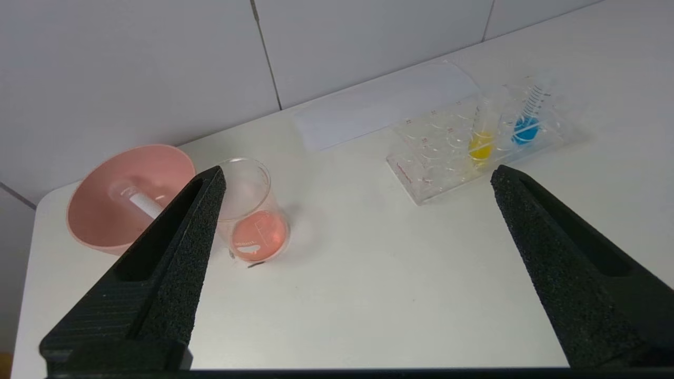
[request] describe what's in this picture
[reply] A black two-fingered gripper is over a white table with a pink bowl, a clear cup of reddish-orange liquid, and a clear rack holding tubes of yellow and blue liquid.
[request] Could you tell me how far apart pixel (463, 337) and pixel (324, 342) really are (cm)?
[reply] 14
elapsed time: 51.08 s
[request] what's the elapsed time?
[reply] 51.08 s
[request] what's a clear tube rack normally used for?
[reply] Holding test tubes upright
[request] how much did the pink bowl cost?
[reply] Can't tell from the photo
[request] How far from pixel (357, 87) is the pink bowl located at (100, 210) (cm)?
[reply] 42
